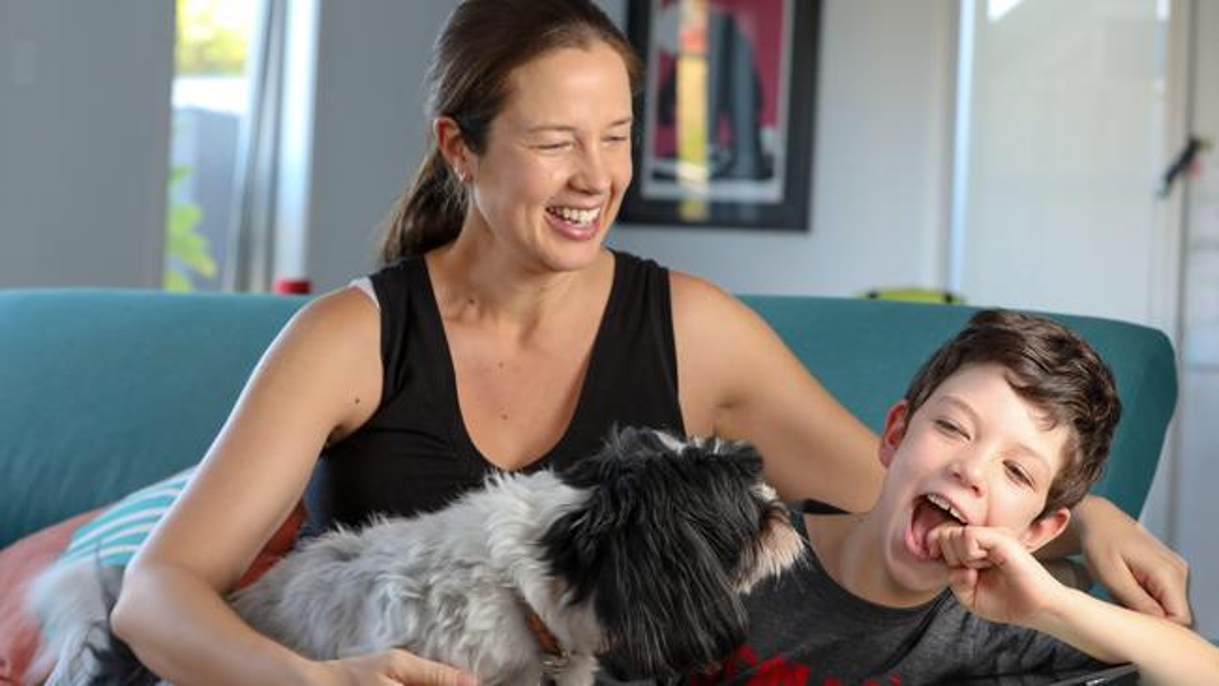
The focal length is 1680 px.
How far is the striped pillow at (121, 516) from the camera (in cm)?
242.2
